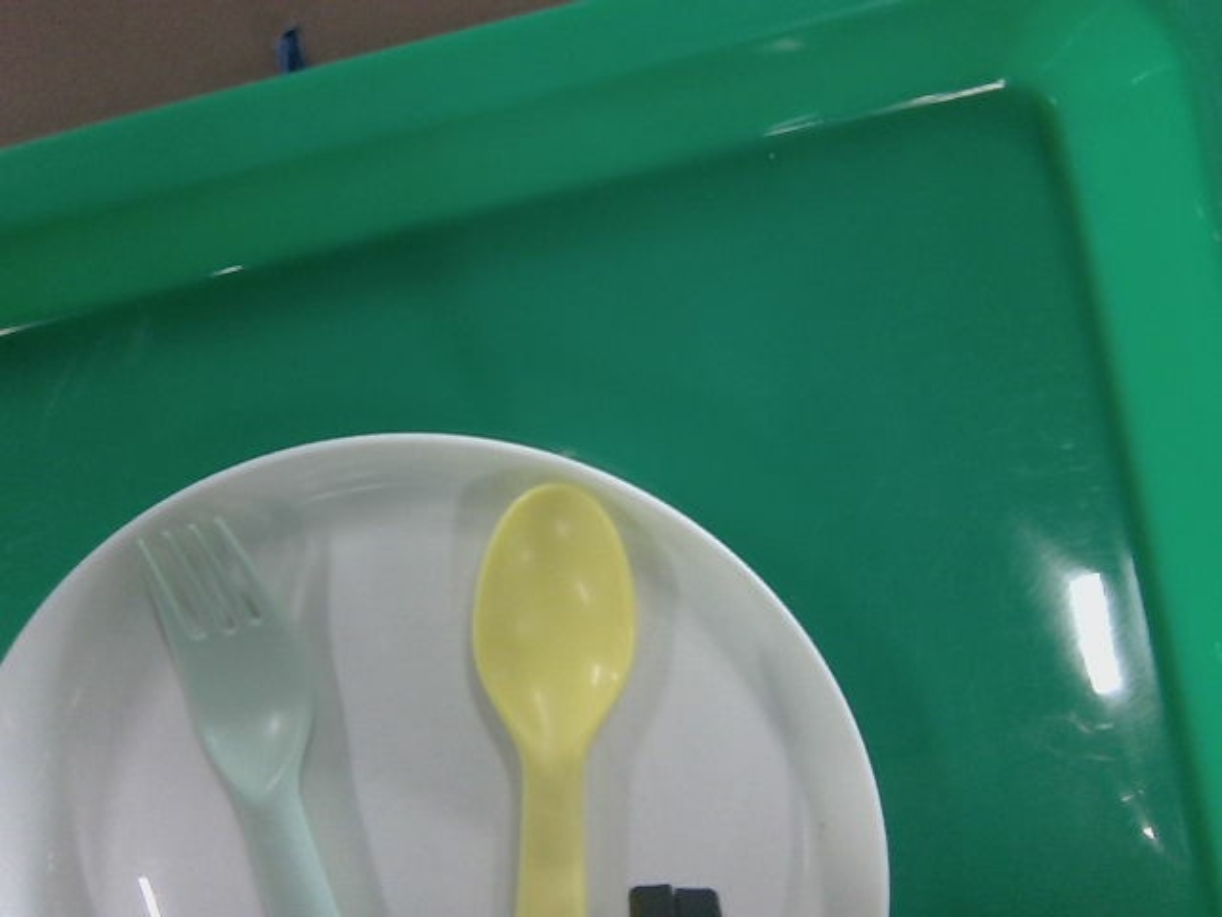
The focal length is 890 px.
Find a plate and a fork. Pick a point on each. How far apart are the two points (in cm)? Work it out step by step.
Plate: at (732, 782), depth: about 19.4 cm
Fork: at (243, 669), depth: about 18.5 cm
Offset across the image: about 10.7 cm
Depth offset = 19.4 - 18.5 = 0.9 cm
Straight-line distance = sqrt(offset across the image^2 + depth offset^2) = sqrt(10.7^2 + 0.9^2) = 10.7 cm
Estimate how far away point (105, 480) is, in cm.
19.2
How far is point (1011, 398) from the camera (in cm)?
19.5
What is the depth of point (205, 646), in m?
0.184
